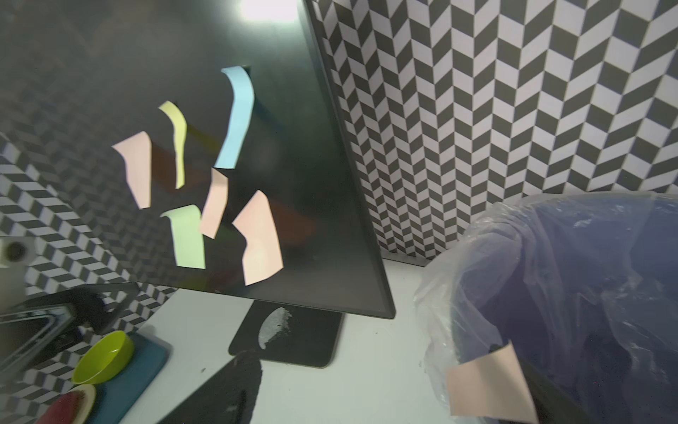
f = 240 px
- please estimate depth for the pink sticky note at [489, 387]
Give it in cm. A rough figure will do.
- roughly 8 centimetres
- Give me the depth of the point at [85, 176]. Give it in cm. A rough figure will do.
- roughly 36 centimetres
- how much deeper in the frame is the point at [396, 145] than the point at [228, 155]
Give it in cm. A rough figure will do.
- roughly 20 centimetres
